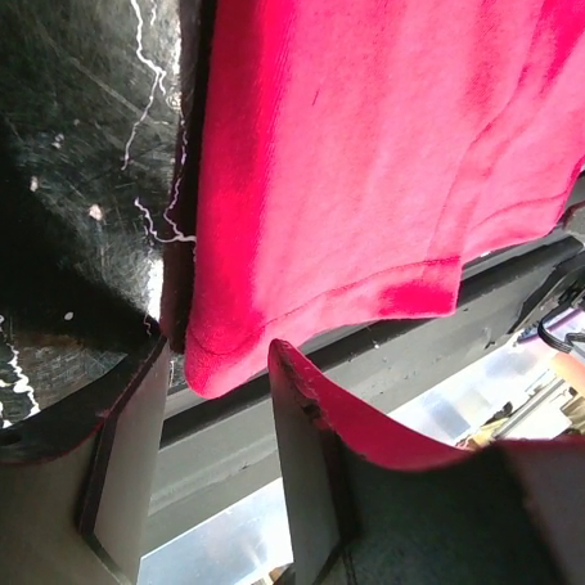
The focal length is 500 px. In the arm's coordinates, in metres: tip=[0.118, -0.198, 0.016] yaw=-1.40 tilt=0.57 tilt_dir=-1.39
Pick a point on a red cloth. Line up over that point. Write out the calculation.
Red cloth: pixel (405, 121)
Going straight down, the gripper lands at: (214, 346)
Offset right in the picture ≈ 0.058 m
Offset up in the picture ≈ 0.056 m
Picture right, in the arm's axes = (cos(yaw), sin(yaw)) = (cos(-1.40), sin(-1.40)) = (0.170, -0.985)
Picture up, in the arm's axes = (-sin(yaw), cos(yaw)) = (0.985, 0.170)
Move = offset right × picture right + offset up × picture up = 0.058 × (0.170, -0.985) + 0.056 × (0.985, 0.170) = (0.065, -0.048) m
Goal = tip + move = (0.118, -0.198) + (0.065, -0.048) = (0.183, -0.246) m
Distance to move = √(0.065² + (-0.048)²) = 0.081 m
Lined up before the move (within 0.02 m)? 0.081 ≥ 0.02, so no
